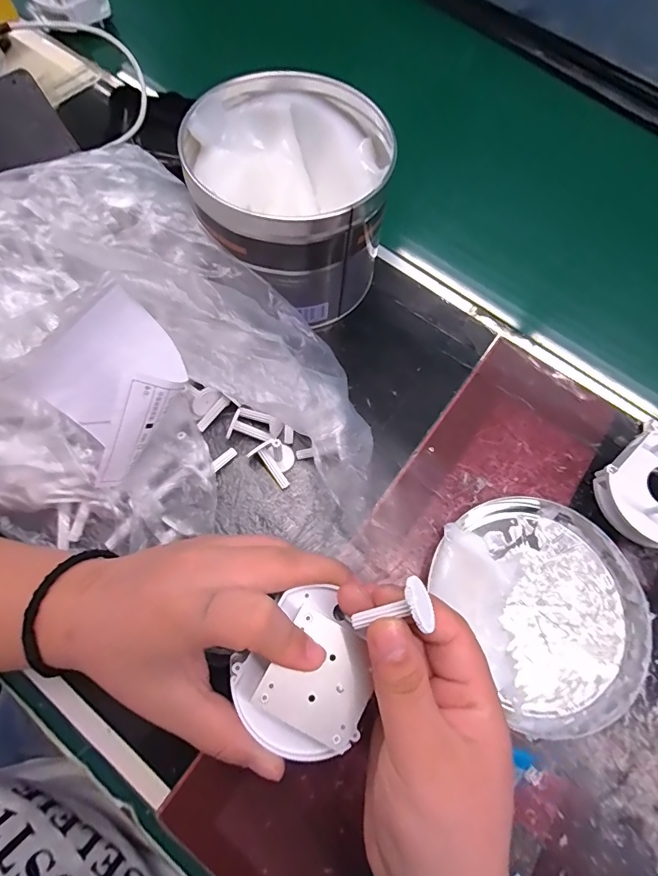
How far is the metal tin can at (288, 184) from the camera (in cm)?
30.5
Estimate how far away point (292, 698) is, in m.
0.172
